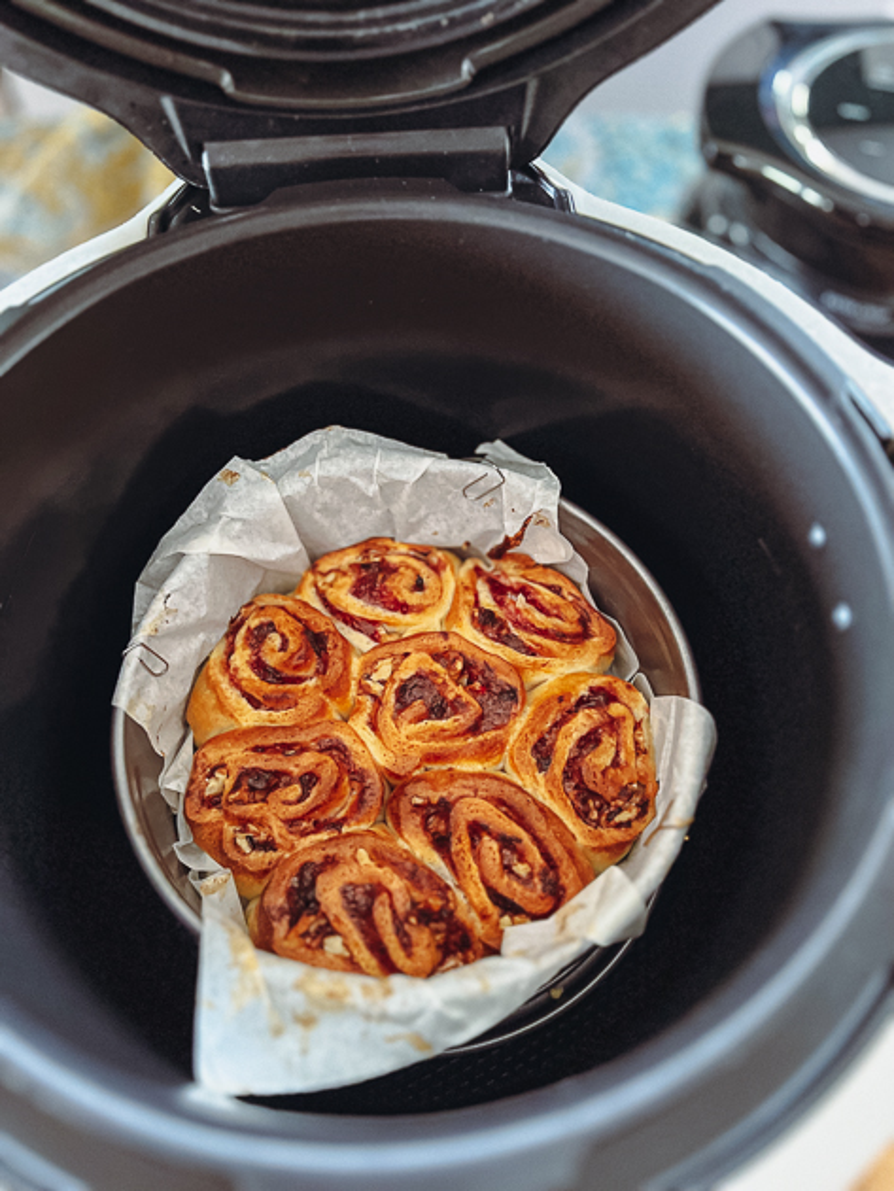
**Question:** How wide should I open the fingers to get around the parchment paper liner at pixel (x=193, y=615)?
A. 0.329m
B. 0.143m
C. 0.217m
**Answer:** C

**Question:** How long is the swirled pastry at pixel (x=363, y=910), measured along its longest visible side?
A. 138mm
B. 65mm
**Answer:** B

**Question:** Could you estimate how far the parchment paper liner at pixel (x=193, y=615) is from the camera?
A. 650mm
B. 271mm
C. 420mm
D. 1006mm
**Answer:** C

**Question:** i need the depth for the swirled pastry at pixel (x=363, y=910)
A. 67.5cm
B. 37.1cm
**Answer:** B

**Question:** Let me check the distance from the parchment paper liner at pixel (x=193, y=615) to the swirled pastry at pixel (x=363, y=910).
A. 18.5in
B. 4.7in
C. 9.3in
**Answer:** B

